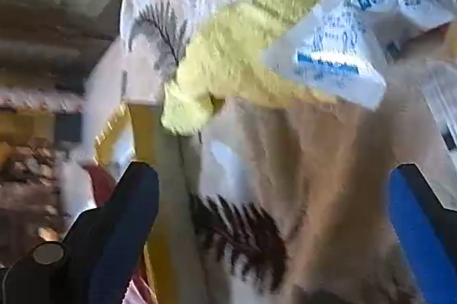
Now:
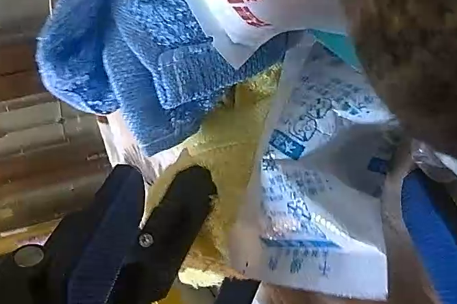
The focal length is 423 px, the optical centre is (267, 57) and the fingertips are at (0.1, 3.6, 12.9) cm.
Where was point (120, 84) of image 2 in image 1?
out of view
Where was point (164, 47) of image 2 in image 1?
out of view
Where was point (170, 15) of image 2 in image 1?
out of view
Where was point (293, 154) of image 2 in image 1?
[363, 6]
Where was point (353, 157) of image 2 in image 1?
[384, 32]
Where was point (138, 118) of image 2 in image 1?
out of view
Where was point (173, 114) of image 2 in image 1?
out of view
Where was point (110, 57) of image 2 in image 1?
out of view
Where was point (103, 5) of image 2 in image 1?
out of view
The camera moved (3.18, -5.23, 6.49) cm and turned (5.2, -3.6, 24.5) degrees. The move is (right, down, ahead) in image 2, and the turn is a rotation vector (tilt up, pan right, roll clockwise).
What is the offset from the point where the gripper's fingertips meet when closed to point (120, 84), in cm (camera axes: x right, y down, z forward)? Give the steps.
In image 1: out of view, so can't triangulate
Depth by eye ≈ 12.2 cm
Right of the camera ≈ -4.4 cm
Down from the camera ≈ 0.8 cm
From the fingertips = (right, down, depth) - fingertips = (-4.4, 0.8, 12.2) - (0.1, 3.6, 12.9) = (-4.5, -2.8, -0.7) cm
Between the fingers? no
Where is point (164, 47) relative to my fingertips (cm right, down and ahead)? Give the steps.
In image 1: out of view, so can't triangulate
Depth by eye ≈ 12.3 cm
Right of the camera = (x - centre x) * depth / focal length = (164 - 267) * 12.3 / 423 = -3.0 cm
Down from the camera = (y - centre y) * depth / focal length = (47 - 57) * 12.3 / 423 = -0.3 cm
From the fingertips = (right, down, depth) - fingertips = (-3.0, -0.3, 12.3) - (0.1, 3.6, 12.9) = (-3.1, -3.9, -0.6) cm
Between the fingers? no
